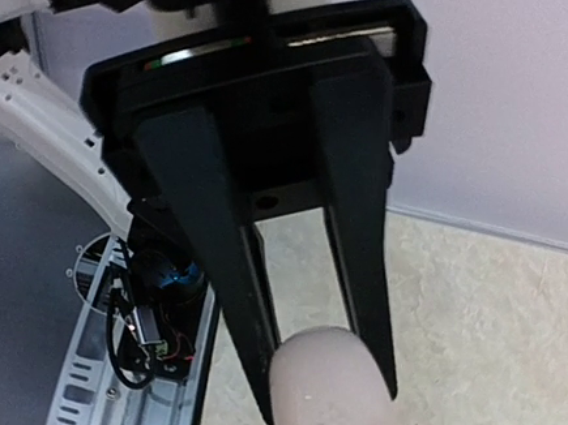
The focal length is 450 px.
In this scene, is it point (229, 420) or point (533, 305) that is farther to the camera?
point (533, 305)

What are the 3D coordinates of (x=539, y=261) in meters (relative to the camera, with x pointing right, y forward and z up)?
(0.363, 0.558, -0.068)

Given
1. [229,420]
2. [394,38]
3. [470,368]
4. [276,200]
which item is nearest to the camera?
[394,38]

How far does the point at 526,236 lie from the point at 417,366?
337 millimetres

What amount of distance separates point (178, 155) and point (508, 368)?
48.5 cm

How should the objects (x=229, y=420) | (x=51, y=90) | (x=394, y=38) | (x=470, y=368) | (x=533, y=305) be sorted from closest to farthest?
1. (x=394, y=38)
2. (x=51, y=90)
3. (x=229, y=420)
4. (x=470, y=368)
5. (x=533, y=305)

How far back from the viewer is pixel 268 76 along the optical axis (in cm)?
10.5

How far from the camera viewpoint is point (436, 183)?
0.581 meters

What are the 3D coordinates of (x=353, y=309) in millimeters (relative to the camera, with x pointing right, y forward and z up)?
(15, 94, -21)

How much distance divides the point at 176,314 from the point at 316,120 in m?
0.348

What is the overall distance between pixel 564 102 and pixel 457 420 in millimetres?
388

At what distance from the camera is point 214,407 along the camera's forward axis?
14.69 inches

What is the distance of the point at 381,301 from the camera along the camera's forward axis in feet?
0.307

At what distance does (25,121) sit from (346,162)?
1.031 ft

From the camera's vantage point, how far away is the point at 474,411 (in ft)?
1.335

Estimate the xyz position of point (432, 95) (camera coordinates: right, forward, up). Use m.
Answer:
(0.169, 0.479, 0.135)

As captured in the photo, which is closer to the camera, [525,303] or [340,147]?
[340,147]

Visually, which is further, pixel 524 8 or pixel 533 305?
pixel 533 305

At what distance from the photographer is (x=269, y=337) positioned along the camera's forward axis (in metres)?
0.100

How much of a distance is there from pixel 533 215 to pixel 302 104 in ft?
2.015

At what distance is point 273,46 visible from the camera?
0.111 meters

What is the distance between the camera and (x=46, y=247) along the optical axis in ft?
1.433

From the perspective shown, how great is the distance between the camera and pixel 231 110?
0.367ft
